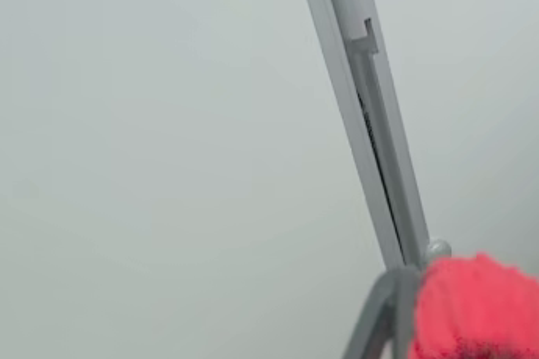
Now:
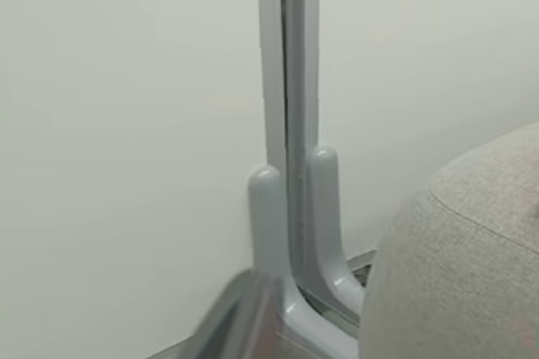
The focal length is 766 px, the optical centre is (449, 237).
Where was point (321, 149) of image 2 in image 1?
[433, 243]
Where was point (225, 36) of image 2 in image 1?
[324, 175]
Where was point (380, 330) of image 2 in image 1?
out of view
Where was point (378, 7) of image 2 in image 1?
[455, 97]
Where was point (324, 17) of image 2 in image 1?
[408, 125]
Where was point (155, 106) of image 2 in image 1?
[278, 260]
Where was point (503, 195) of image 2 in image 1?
out of view
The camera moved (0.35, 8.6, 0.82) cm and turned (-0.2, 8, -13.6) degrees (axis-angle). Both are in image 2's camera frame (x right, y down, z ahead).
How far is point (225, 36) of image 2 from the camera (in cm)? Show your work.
Match in image 1: (324, 175)
Lens distortion: small
With the camera's turn undone = (324, 175) rotated by (0.2, -8, 13.6) degrees = (231, 129)
Shift in y = 129 - 36 = 93 px
Pixels from centre = 129 - 237 = -108 px
Depth = (focal length * move down - pixels from centre * move ahead) / shift = (766 * 8.6 - (-108) * 0.82) / 93 = (6587.6 - (-88.56)) / 93 = 6676.16 / 93 = 71.8 cm
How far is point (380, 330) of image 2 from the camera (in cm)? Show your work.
Match in image 1: out of view, so can't triangulate
Depth: about 60.1 cm
